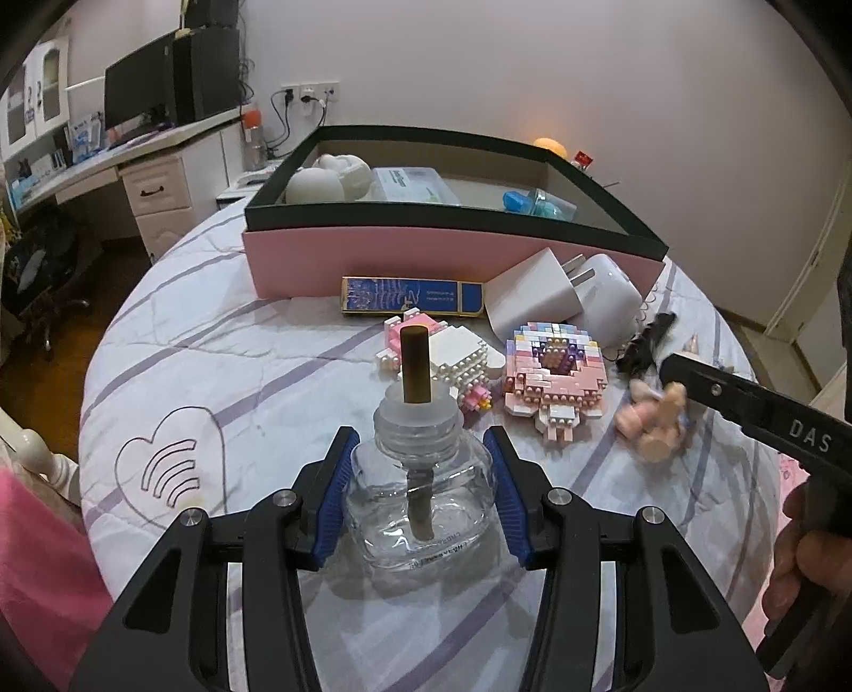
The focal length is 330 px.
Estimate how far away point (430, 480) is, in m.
0.088
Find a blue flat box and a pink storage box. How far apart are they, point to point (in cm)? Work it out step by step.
Blue flat box: pixel (412, 295), depth ≈ 17.4 cm
Pink storage box: pixel (426, 256), depth ≈ 17.4 cm
Offset across the image ≈ 2.3 cm
Depth offset = 17.4 - 17.4 = 0.0 cm
Straight-line distance = √(offset across the image² + depth offset²) = √(2.3² + 0.0²) = 2.3 cm
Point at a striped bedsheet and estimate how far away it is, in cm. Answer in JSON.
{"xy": [223, 372], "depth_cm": 13.9}
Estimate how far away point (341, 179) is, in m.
0.212
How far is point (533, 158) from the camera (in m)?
0.334
